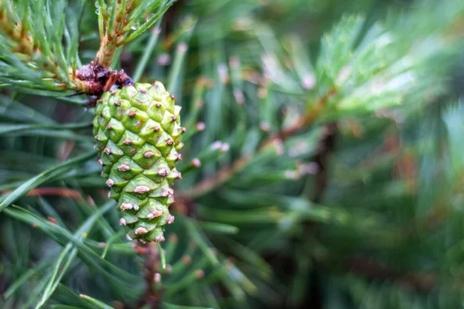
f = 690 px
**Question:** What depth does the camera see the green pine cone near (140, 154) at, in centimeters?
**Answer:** 19 cm

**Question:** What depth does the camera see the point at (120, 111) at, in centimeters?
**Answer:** 19 cm

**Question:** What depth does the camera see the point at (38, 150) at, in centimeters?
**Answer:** 27 cm

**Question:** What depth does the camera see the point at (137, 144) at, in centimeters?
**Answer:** 19 cm

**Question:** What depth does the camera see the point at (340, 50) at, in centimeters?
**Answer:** 24 cm

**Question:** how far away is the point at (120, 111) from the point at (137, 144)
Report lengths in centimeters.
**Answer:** 1 cm

